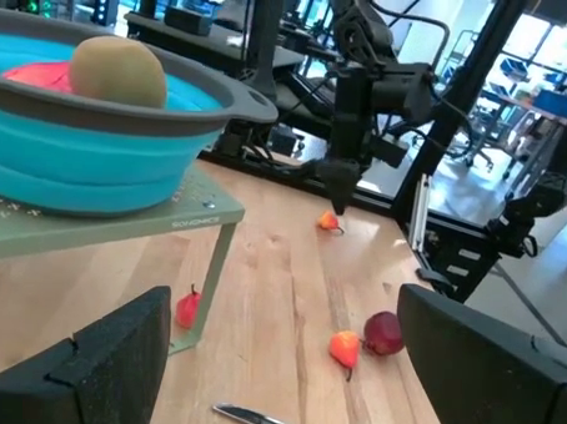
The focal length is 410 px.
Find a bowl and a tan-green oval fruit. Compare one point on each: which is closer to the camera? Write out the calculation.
Bowl: at (76, 155), depth ≈ 19.1 cm
Tan-green oval fruit: at (119, 75), depth ≈ 21.4 cm
Compare the depths: 19.1 < 21.4
Closer to the camera: bowl
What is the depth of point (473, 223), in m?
0.876
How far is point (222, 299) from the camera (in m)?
0.451
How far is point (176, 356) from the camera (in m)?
0.366
